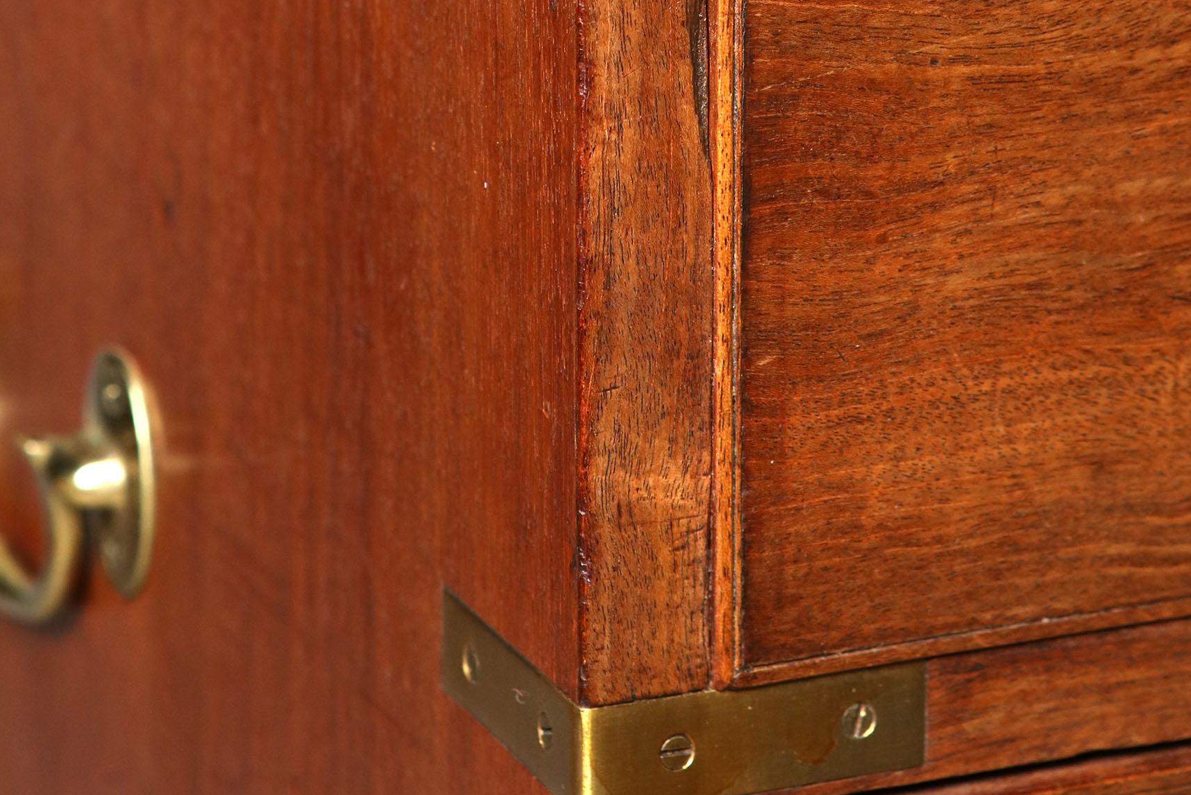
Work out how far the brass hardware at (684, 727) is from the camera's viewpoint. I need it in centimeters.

80.6 centimeters.

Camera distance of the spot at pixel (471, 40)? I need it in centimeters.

80.7 centimeters.

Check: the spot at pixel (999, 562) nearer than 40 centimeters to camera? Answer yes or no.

No.

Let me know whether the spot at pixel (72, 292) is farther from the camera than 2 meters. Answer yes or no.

No.

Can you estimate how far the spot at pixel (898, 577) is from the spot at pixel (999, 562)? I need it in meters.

0.023 meters.

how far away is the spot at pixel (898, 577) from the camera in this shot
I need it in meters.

0.816 meters.

